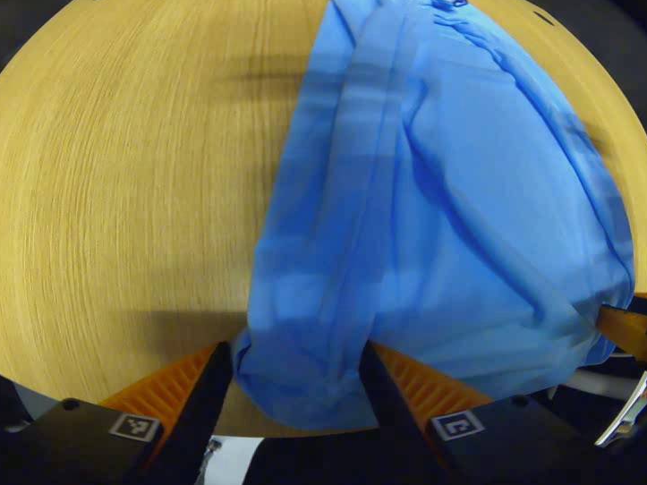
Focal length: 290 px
**Question:** Roughly how far is point [324, 157] from point [387, 354] in the actual scene? Use centimeters. Leave out the unit.
**Answer:** 12.0

**Question:** How far does point [392, 357] lie from the point of view of this shot? Use centimeters. Leave out the unit.
**Answer:** 12.4

**Question:** What is the distance between the camera and point [58, 251]? Use centimeters. Leave out the unit.
**Answer:** 12.6

**Question:** Depth to point [324, 157], please. Use centimeters. Leave out the unit.
**Answer:** 15.0

**Question:** Where along the depth axis is point [268, 368], counting from the camera? Use centimeters. Leave out the unit.
**Answer:** 12.8

**Question:** How far does point [387, 354] lie from the point of view of this shot? Use centimeters. Leave out the unit.
**Answer:** 12.6

**Question:** please estimate depth for point [455, 338]
Use centimeters. Leave out the unit.
**Answer:** 14.1

